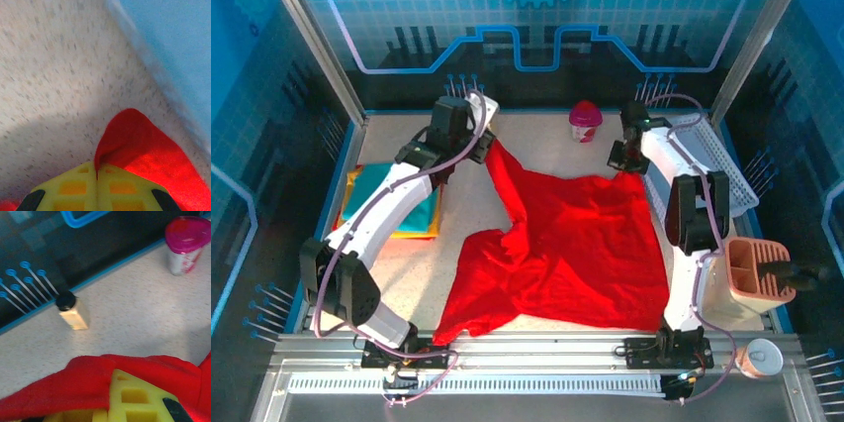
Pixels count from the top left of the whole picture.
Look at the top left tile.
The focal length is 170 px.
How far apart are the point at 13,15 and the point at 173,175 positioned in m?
0.20

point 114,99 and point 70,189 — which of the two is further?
point 114,99

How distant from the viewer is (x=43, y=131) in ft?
0.53

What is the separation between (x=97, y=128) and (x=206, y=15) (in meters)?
0.12

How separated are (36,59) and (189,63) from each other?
0.13 m

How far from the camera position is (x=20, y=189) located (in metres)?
0.17

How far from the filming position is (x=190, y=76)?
5.64 inches

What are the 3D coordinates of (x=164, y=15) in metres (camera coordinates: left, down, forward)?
(-0.046, -0.071, 0.138)

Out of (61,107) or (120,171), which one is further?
(61,107)

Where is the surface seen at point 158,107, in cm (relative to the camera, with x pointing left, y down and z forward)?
(-4.5, 0.1, 15.0)

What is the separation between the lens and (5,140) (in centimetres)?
16.4

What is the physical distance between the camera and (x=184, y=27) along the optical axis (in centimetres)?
13.8

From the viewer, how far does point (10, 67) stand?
15.4 centimetres

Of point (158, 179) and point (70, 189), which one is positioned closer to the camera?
point (70, 189)

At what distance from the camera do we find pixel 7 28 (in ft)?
0.49

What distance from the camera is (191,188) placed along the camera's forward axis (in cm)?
15.4

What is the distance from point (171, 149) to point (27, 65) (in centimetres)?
14.8
